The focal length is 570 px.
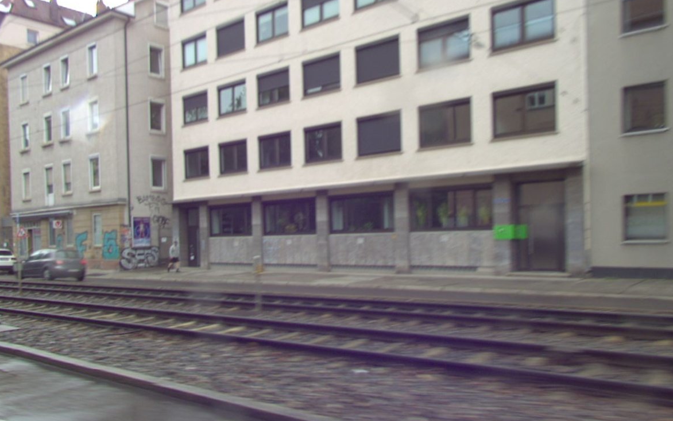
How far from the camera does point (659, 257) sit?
17927 millimetres

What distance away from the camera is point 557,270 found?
20.2 meters

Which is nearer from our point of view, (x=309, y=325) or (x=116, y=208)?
(x=309, y=325)

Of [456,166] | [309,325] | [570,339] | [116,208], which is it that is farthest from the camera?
[116,208]

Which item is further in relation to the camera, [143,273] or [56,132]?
[56,132]

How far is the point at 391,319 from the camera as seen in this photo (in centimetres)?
1071

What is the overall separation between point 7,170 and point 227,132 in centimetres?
2472

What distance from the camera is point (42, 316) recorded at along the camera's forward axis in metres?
11.5

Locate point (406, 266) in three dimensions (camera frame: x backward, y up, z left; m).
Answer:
(-23.08, -2.18, -2.79)

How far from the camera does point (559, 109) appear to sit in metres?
19.8

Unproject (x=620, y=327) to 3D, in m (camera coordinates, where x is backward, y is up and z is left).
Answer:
(-8.72, -1.69, -4.21)

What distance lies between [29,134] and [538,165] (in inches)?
1377

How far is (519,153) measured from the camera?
67.6ft

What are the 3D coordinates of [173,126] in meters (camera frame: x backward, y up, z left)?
(-32.73, 4.73, 9.38)

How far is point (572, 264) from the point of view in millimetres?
19269

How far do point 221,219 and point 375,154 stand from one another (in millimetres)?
10357

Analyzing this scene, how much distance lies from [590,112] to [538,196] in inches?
195

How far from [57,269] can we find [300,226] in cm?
1099

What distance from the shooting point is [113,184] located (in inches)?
1302

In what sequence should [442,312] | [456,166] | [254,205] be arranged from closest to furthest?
1. [442,312]
2. [456,166]
3. [254,205]

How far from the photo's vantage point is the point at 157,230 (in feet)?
114

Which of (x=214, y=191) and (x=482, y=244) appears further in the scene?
(x=214, y=191)

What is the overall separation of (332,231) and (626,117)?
39.6 feet
